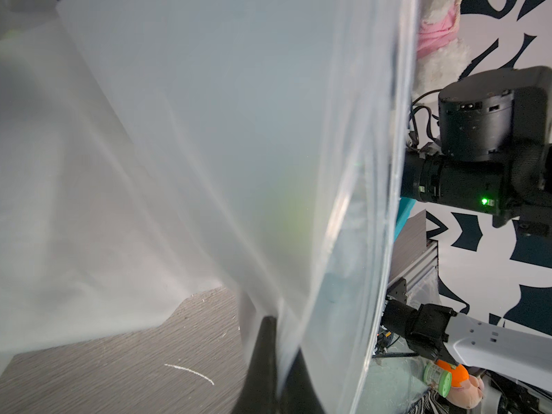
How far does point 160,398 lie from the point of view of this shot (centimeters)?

26.7

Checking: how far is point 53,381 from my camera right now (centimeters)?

20.8

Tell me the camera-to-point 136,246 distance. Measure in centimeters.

22.5

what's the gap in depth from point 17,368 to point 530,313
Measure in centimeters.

40.2

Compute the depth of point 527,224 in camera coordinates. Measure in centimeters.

20.6

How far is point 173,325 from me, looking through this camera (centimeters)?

26.7

